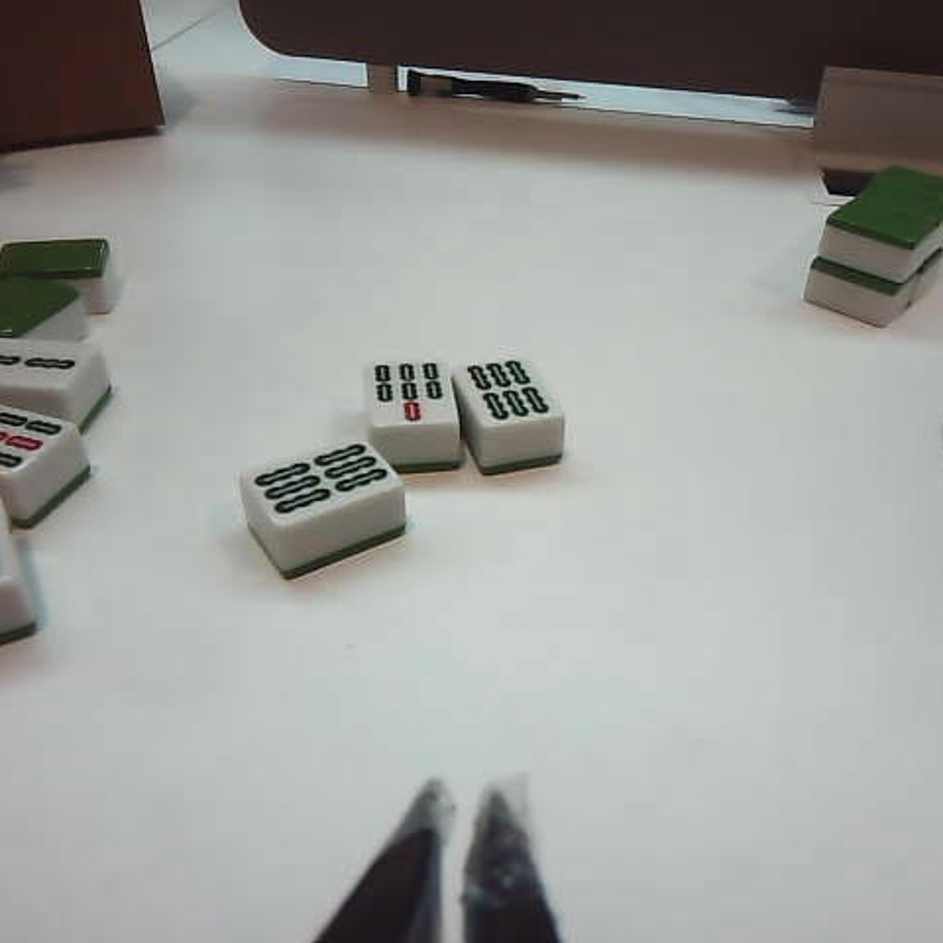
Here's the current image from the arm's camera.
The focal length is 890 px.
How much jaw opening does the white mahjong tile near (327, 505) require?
1.9 in.
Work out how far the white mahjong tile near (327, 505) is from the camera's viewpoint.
11.0 in.
